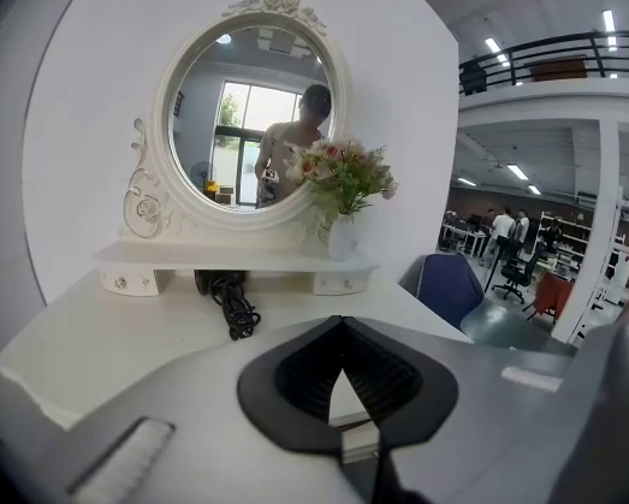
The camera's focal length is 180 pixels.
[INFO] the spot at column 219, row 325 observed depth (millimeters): 341
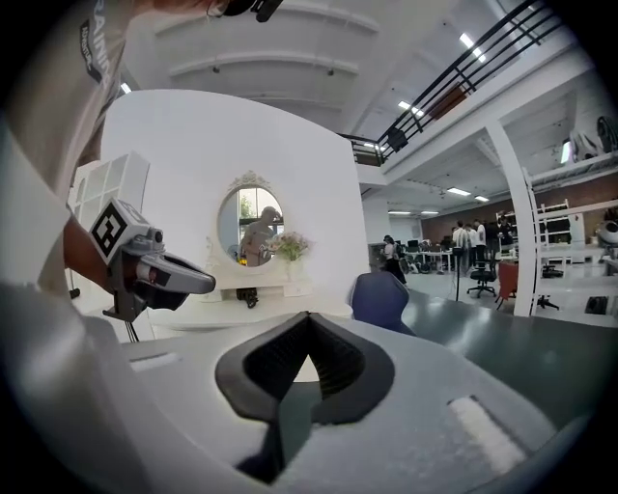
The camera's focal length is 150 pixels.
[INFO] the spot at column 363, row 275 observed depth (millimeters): 1053
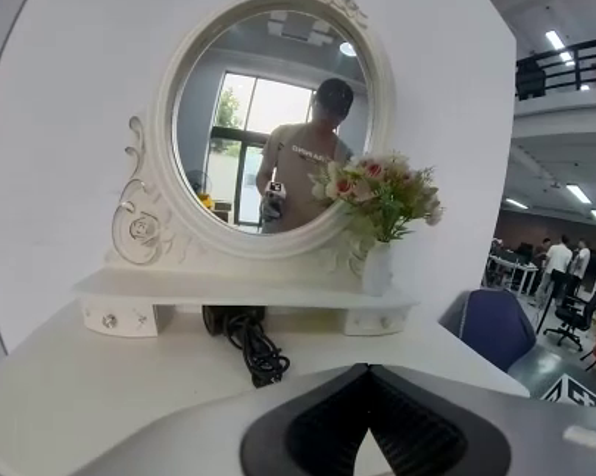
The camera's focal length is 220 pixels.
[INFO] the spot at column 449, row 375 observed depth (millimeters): 306
